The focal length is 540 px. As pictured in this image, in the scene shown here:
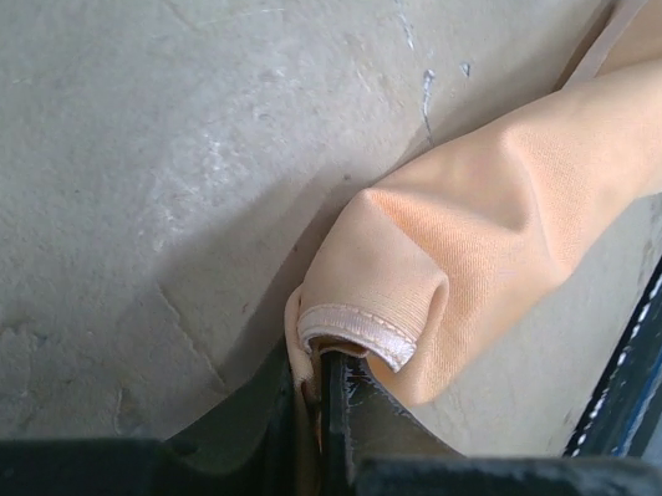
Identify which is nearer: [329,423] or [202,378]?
[329,423]

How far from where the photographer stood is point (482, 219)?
0.498 feet

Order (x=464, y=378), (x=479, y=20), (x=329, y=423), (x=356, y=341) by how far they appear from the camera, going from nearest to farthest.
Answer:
1. (x=329, y=423)
2. (x=356, y=341)
3. (x=479, y=20)
4. (x=464, y=378)

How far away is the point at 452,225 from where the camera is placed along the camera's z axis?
146 millimetres

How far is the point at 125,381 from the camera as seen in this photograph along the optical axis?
0.127 meters

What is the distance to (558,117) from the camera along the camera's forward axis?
16.9 centimetres

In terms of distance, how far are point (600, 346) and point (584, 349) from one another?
23 millimetres

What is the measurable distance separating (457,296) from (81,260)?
0.096m

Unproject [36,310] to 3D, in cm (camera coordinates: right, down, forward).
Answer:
(-6.1, 1.3, 11.2)

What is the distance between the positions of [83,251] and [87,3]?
0.050m

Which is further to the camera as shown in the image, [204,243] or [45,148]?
[204,243]

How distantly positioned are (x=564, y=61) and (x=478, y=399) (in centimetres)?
14.9

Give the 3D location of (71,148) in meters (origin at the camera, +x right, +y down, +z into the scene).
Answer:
(-0.052, -0.020, 0.109)

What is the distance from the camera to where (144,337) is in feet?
0.420

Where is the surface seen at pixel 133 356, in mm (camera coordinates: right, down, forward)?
(-46, 26, 127)

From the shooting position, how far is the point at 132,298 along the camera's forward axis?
12.4cm

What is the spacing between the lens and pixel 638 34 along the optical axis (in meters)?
0.209

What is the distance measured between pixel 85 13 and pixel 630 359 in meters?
0.359

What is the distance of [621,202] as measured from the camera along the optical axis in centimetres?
18.7

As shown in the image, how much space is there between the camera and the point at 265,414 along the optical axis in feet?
0.292

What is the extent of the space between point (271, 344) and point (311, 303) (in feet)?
0.093

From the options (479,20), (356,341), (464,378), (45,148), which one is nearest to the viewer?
(45,148)
